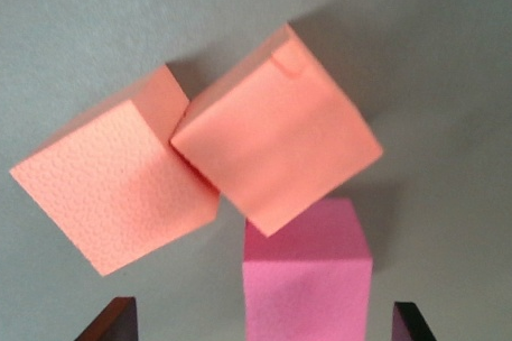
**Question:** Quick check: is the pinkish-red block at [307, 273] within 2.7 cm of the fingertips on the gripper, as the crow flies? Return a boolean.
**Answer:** false

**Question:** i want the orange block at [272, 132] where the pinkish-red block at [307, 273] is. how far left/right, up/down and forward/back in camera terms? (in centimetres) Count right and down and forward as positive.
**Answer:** 1.4, 6.2, 3.1

